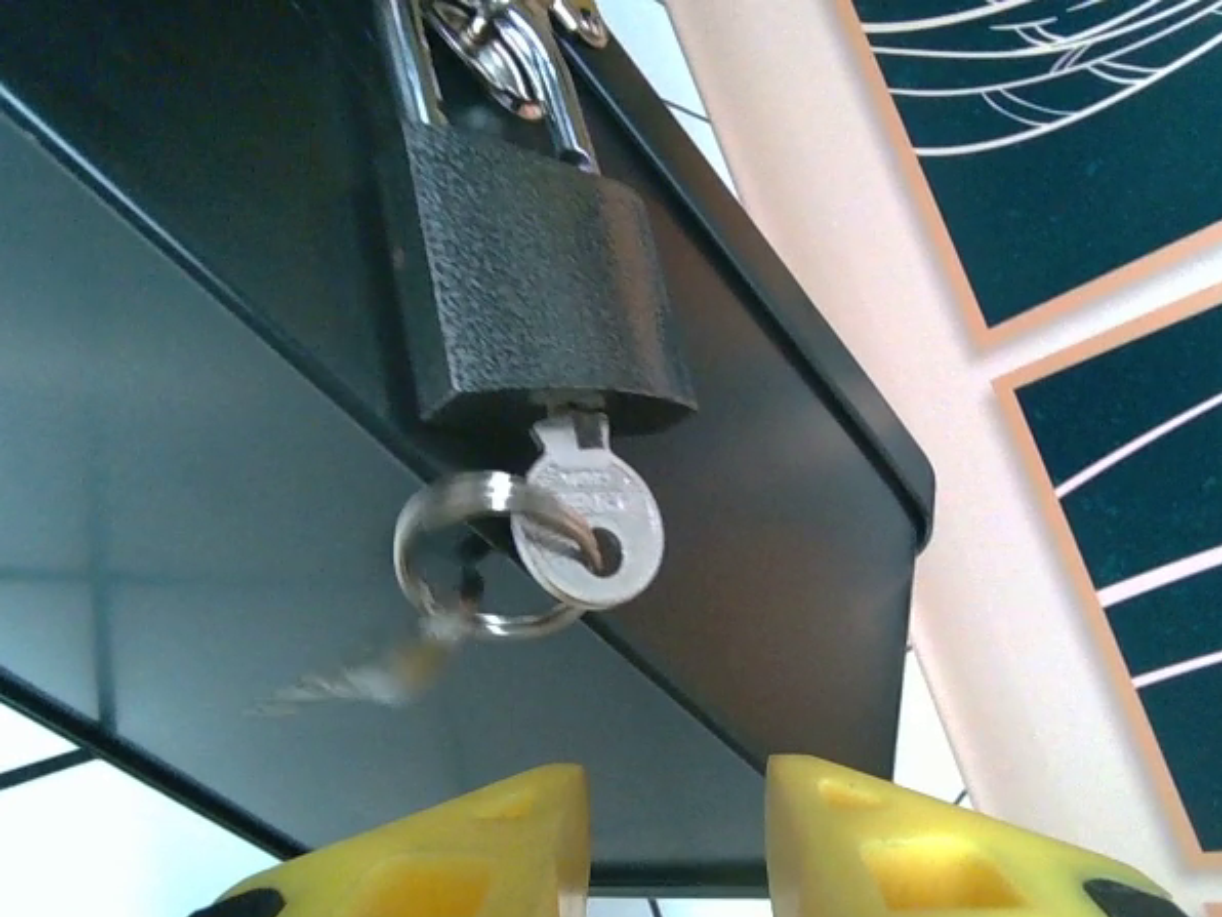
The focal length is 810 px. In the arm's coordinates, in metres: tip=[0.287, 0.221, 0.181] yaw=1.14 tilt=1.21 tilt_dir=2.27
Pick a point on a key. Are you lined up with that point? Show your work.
Key: at (587, 509)
Going straight down, the gripper lands at: (137, 902)
Offset right in the picture ~ -0.024 m, ignoring height (the point only appears right of the landing spot because of the viewpoint)
Offset up in the picture ~ 0.025 m
Picture right, in the arm's axes = (cos(yaw), sin(yaw)) = (cos(1.14), sin(1.14)) = (0.418, 0.909)
Picture up, in the arm's axes = (-sin(yaw), cos(yaw)) = (-0.909, 0.418)
Move = offset right * picture right + offset up * picture up = -0.024 * (0.418, 0.909) + 0.025 * (-0.909, 0.418) = (-0.033, -0.011) m
New position = tip + move = (0.287, 0.221) + (-0.033, -0.011) = (0.254, 0.210) m
Length of the move = sqrt((-0.033)**2 + (-0.011)**2) = 0.035 m
Lined up (within 0.02 m)? 0.035 >= 0.02, so no
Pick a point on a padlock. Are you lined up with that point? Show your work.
Padlock: at (538, 267)
Going straight down, the gripper lands at: (137, 902)
Offset right in the picture ~ -0.037 m, ignoring height (the point only appears right of the landing spot because of the viewpoint)
Offset up in the picture ~ 0.047 m
Picture right, in the arm's axes = (cos(yaw), sin(yaw)) = (cos(1.14), sin(1.14)) = (0.418, 0.909)
Picture up, in the arm's axes = (-sin(yaw), cos(yaw)) = (-0.909, 0.418)
Move = offset right * picture right + offset up * picture up = -0.037 * (0.418, 0.909) + 0.047 * (-0.909, 0.418) = (-0.058, -0.014) m
New position = tip + move = (0.287, 0.221) + (-0.058, -0.014) = (0.229, 0.207) m
Length of the move = sqrt((-0.058)**2 + (-0.014)**2) = 0.060 m
Lined up (within 0.02 m)? 0.060 >= 0.02, so no
